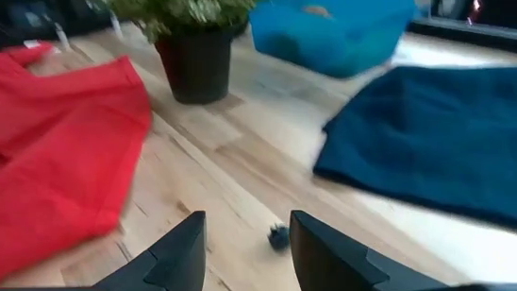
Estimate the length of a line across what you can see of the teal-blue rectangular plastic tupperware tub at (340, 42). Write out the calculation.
Actual span ≈ 18.6 cm
Edge pixels: (254, 39), (398, 39)
Span in the image = 398 - 254 = 144 px
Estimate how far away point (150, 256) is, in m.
0.07
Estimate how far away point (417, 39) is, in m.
0.45
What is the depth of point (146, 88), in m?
0.38
